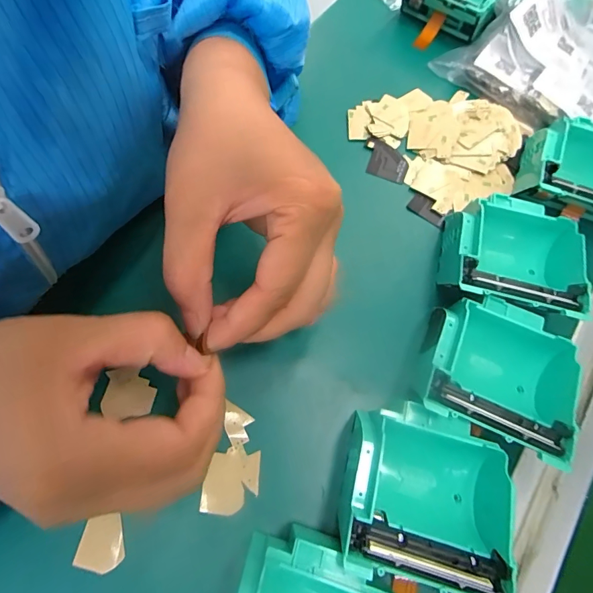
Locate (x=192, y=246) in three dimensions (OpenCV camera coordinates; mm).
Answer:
(-46, -22, 170)

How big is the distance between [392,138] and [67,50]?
9.33 inches

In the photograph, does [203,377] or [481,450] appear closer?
[203,377]

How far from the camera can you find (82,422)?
13.3 cm

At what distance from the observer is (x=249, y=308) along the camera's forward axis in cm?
17.2

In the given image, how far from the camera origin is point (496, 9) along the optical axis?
34.2 centimetres

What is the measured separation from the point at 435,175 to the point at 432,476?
0.675ft

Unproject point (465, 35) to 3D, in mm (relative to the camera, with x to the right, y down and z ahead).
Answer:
(152, -237, 364)

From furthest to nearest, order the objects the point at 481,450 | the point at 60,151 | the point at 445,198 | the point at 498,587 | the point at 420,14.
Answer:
the point at 420,14 → the point at 445,198 → the point at 481,450 → the point at 498,587 → the point at 60,151

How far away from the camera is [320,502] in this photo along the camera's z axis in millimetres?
226

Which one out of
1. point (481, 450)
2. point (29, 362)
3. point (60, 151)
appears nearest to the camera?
point (29, 362)

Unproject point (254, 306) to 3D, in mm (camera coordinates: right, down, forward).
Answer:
(-19, 4, 172)

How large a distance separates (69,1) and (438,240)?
248 millimetres

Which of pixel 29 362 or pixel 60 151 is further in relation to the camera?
pixel 60 151

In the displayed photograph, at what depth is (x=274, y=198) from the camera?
0.522ft

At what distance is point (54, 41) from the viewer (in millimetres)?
143

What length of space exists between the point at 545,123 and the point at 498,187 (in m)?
0.073

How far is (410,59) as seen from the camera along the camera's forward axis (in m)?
0.359

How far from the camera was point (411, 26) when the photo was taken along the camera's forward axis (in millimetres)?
369

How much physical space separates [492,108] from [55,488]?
36.5 centimetres

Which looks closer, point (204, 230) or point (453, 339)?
point (204, 230)

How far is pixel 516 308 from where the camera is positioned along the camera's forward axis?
24.3 centimetres

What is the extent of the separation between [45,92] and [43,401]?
0.385 ft
